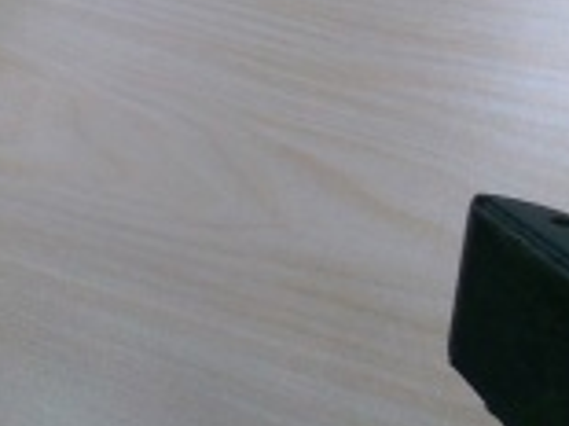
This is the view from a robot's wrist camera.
1. Tell me the distance between the surface at (313, 299) and the surface at (108, 354). [inches] Digits only.
1.7
2. Which object lies further away from the lens, the surface at (108, 354) or the surface at (222, 27)?
surface at (222, 27)
3. I want to know how far the surface at (343, 196) is from the camera. [inches] Digits only.
7.6
